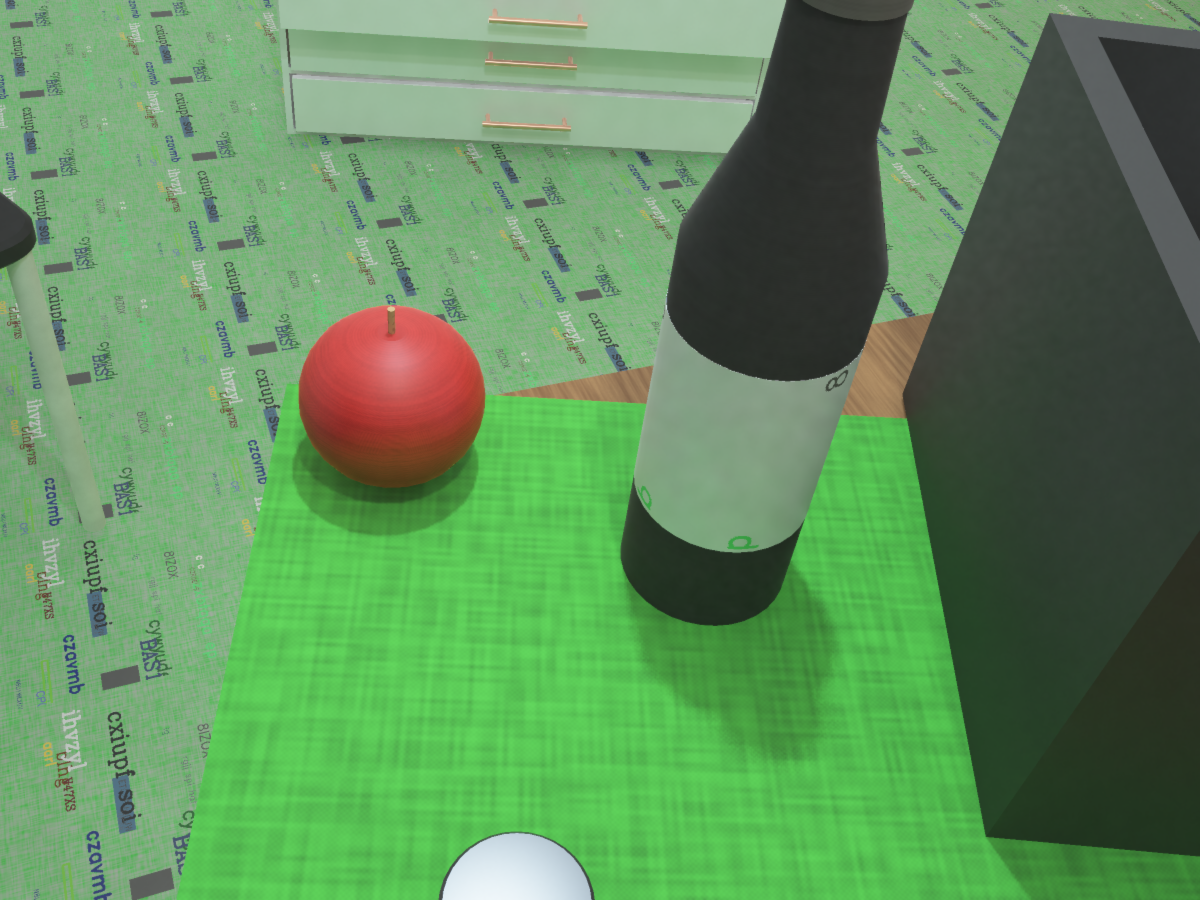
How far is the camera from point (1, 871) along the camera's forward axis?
4.135 ft

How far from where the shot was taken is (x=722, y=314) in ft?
1.098

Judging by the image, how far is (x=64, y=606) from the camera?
4.886 ft

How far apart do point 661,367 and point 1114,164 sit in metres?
0.138

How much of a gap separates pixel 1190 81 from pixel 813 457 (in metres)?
0.177

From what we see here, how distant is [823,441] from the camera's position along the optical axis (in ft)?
1.228

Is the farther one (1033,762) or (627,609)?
(627,609)

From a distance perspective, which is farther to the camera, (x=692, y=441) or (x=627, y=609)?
(x=627, y=609)

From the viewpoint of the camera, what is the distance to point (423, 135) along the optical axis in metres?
2.252

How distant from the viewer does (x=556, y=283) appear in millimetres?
2022

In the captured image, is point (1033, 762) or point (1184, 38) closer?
point (1033, 762)

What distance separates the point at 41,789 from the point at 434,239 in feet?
3.549

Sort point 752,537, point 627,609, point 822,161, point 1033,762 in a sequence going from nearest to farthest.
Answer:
point 822,161, point 1033,762, point 752,537, point 627,609

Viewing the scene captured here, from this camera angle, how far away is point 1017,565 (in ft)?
1.241

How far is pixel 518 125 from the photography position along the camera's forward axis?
2213 mm

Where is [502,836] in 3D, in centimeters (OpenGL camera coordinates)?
(-2.3, -9.3, -29.7)

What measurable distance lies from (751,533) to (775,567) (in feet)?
0.092

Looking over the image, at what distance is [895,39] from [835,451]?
0.223m

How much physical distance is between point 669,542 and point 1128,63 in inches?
8.40

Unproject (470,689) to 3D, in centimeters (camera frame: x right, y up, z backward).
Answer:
(-4.2, -7.7, -39.8)

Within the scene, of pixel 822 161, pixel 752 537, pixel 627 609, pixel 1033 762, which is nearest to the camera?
pixel 822 161

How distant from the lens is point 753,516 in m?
0.385

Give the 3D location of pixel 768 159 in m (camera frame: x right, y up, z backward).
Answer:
(0.043, 0.074, -0.314)
